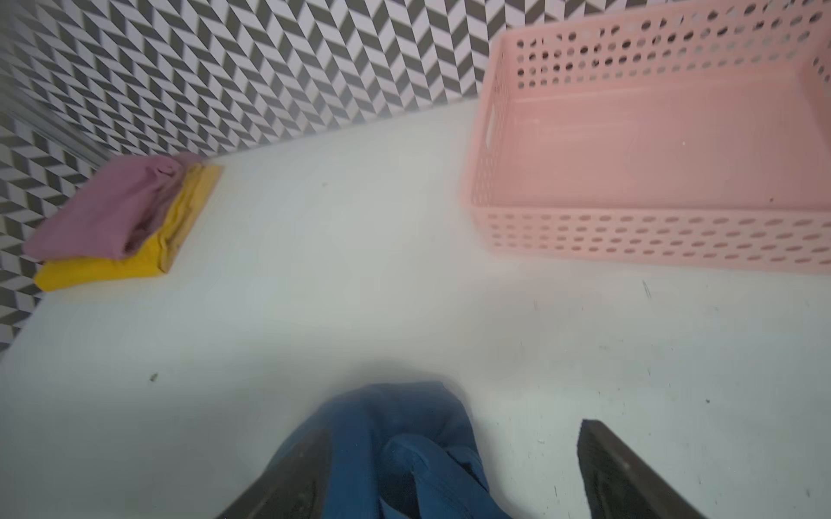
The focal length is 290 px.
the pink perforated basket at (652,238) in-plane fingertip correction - 0.181 metres right / 0.000 metres up
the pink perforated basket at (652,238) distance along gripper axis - 0.161 metres
